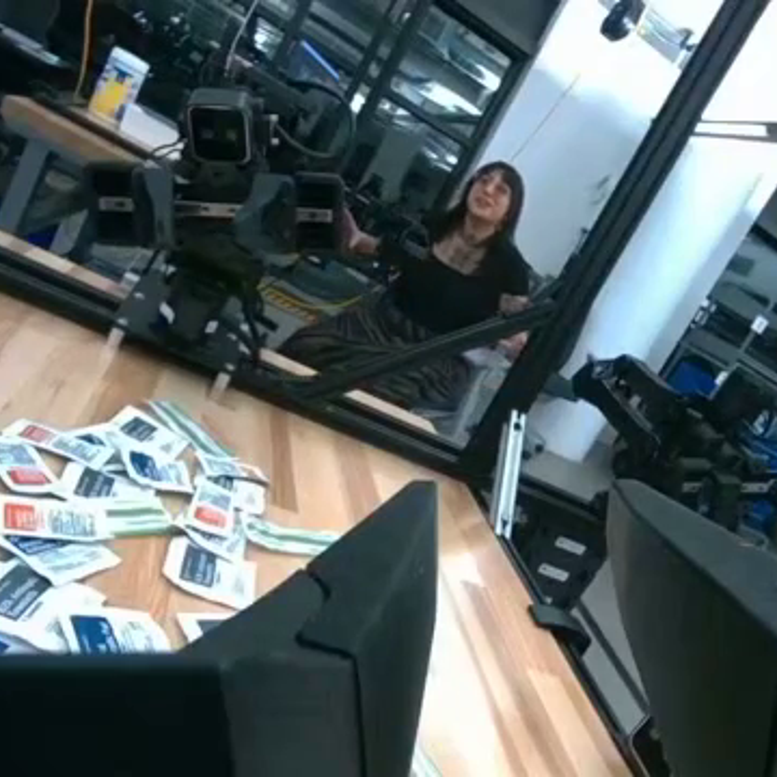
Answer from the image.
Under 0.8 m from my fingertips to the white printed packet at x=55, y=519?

yes

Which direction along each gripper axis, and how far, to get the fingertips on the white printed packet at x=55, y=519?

0.244 m left, 0.146 m down, 0.251 m forward

